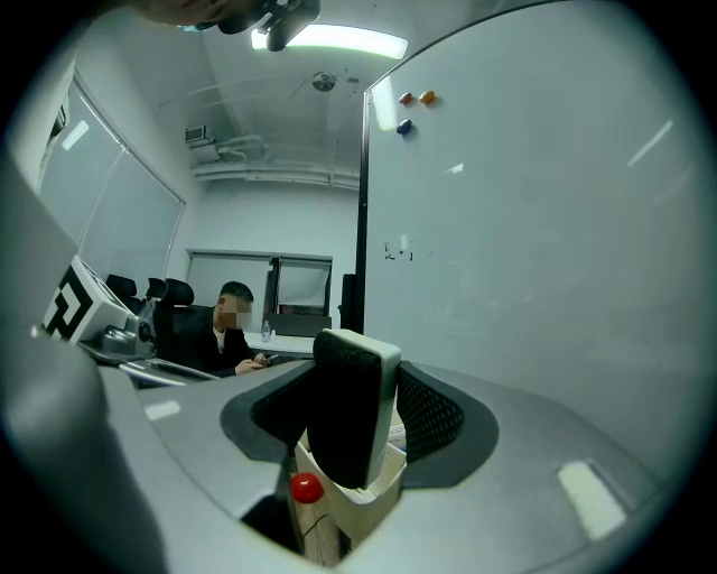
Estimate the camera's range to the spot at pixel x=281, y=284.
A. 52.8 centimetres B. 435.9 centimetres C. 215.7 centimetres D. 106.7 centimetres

C

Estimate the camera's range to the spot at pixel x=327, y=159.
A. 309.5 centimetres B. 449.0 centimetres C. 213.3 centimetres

C

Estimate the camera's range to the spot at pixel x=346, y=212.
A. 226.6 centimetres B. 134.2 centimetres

A

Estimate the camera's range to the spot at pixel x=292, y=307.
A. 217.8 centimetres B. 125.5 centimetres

A

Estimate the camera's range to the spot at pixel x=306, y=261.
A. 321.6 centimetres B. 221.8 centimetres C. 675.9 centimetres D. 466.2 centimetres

B

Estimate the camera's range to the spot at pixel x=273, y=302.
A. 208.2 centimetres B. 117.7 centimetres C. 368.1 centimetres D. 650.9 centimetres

A

